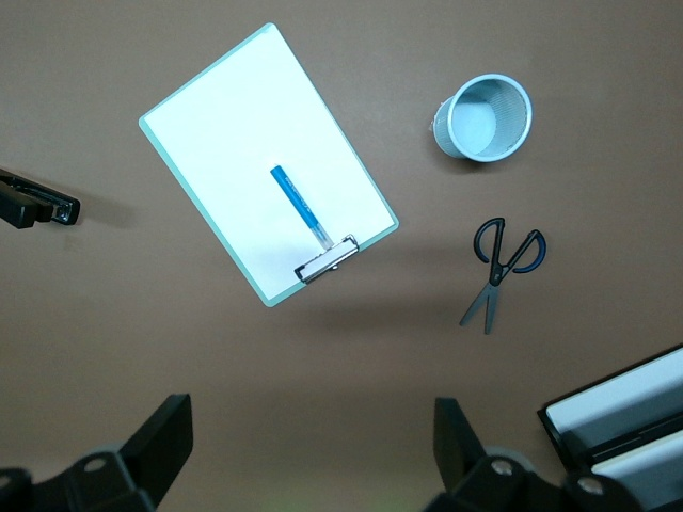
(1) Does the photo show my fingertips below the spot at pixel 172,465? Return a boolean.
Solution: False.
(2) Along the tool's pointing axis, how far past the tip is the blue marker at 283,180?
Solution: 395 millimetres along the approach axis.
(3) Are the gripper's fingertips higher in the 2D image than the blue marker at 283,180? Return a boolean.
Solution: False.
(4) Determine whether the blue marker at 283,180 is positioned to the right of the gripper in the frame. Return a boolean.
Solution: false
